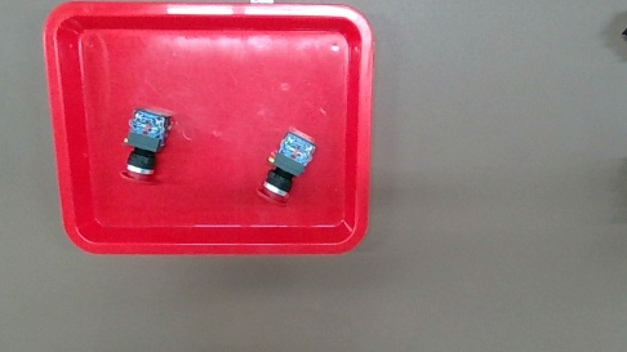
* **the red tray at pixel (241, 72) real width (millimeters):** 329
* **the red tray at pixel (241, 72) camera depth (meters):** 0.536
